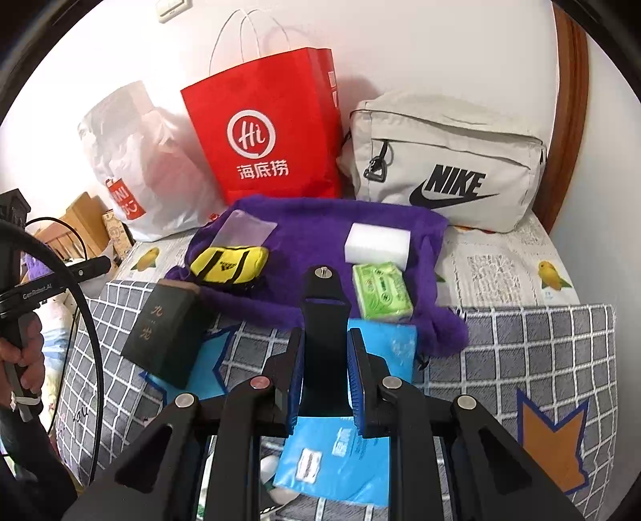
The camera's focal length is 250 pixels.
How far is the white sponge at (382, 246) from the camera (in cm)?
31.6
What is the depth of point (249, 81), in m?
0.256
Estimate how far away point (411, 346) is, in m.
0.189
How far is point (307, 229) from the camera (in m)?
0.385
